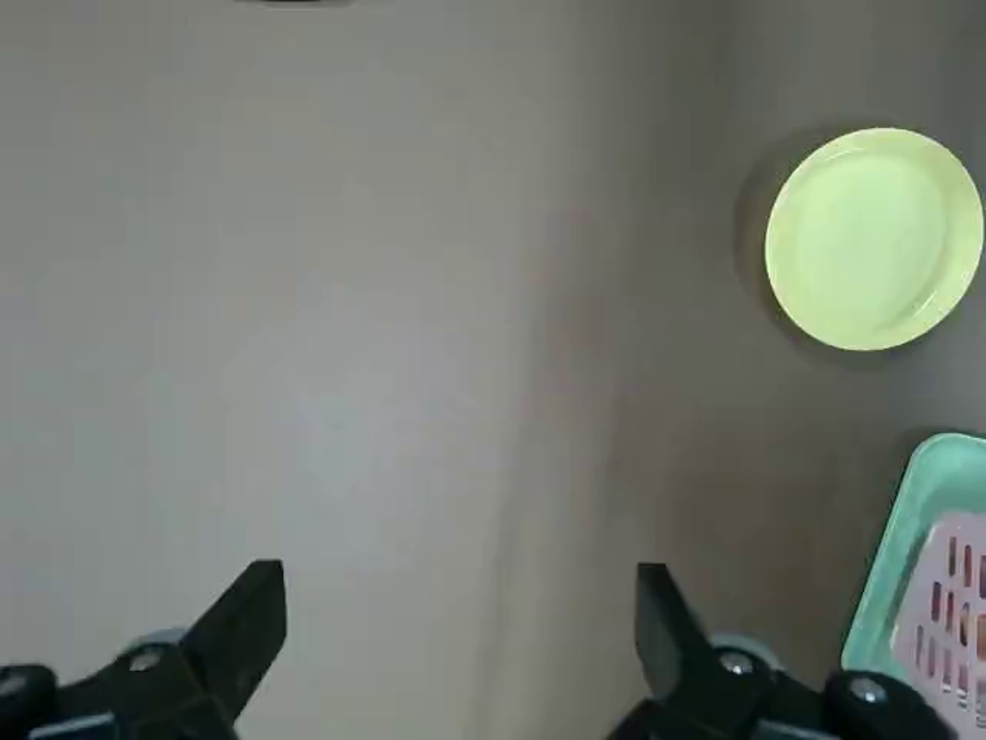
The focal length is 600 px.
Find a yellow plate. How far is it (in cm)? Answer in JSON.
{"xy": [874, 236], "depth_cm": 51.8}
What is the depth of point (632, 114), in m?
0.508
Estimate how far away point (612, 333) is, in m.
0.535
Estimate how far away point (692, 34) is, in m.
0.499
